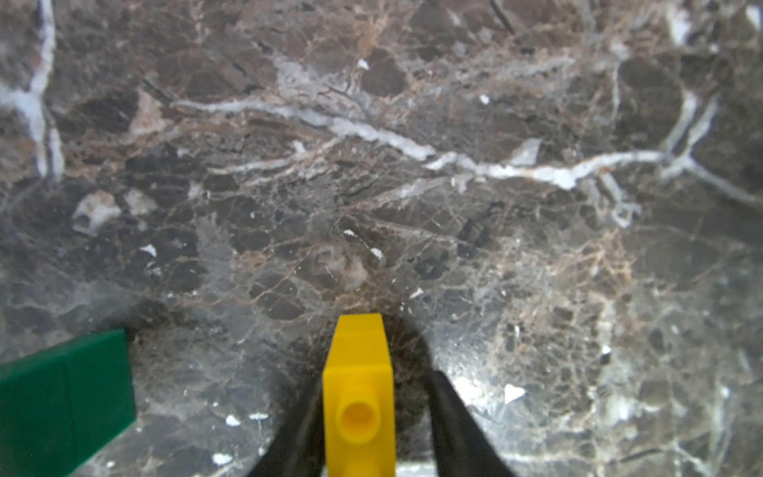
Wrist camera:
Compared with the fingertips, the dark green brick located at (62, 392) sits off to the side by 8.9 cm to the left.
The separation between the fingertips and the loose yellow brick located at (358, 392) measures 4.3 cm.
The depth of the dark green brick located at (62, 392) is 7.6 cm.
